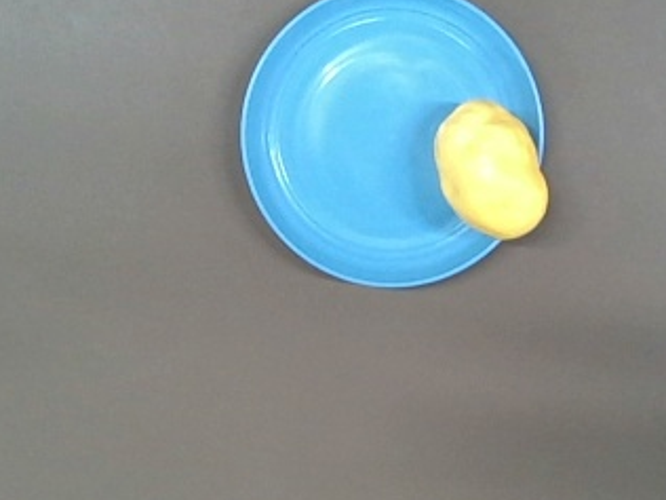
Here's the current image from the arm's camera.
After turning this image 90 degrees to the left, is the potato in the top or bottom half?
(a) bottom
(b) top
(b) top
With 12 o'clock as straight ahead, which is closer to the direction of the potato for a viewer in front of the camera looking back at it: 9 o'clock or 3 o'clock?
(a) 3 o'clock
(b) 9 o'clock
(b) 9 o'clock
